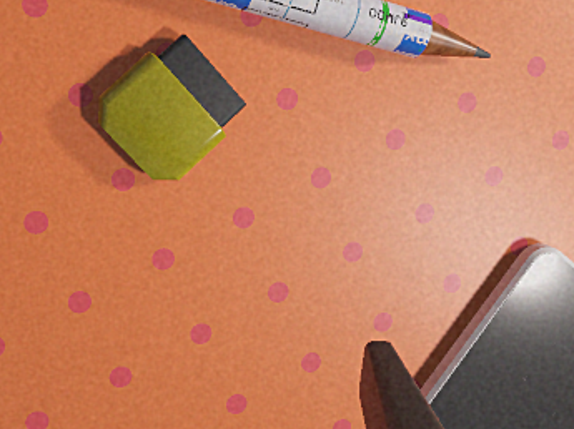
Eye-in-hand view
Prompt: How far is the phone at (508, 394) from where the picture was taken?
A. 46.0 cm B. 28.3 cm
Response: B.

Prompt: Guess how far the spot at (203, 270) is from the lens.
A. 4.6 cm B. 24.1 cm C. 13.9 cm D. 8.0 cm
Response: B.

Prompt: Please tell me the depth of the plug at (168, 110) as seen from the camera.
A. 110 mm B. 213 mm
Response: B.

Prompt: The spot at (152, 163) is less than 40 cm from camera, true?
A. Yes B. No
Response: A.

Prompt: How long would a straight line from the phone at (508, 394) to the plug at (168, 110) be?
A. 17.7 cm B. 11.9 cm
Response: A.

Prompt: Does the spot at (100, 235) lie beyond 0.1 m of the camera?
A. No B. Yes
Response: B.

